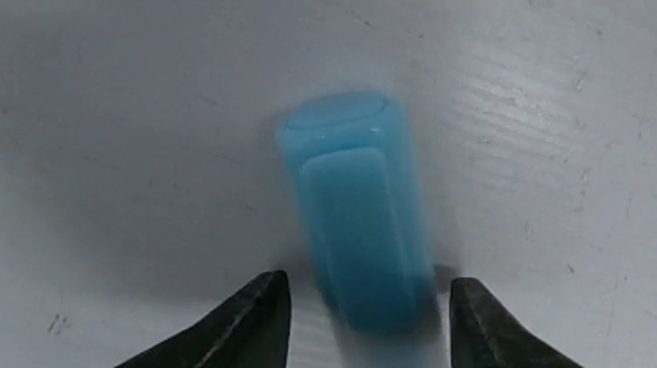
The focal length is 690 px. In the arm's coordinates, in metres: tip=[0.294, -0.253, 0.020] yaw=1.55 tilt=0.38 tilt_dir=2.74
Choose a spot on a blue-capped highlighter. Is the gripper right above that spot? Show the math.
Blue-capped highlighter: pixel (362, 206)
Spot straight below the gripper: (367, 289)
Error right in the image: about -0.002 m
Error up in the image: about 0.028 m
Image right, in the arm's axes = (cos(yaw), sin(yaw)) = (cos(1.55), sin(1.55)) = (0.021, 1.000)
Image up, in the arm's axes = (-sin(yaw), cos(yaw)) = (-1.000, 0.021)
Move = error right * image right + error up * image up = -0.002 * (0.021, 1.000) + 0.028 * (-1.000, 0.021) = (-0.028, -0.001) m
Target = tip + move = (0.294, -0.253) + (-0.028, -0.001) = (0.266, -0.254) m
Distance to move = sqrt((-0.028)^2 + (-0.001)^2) = 0.028 m
Lined up (within 0.02 m)? 0.028 >= 0.02, so no
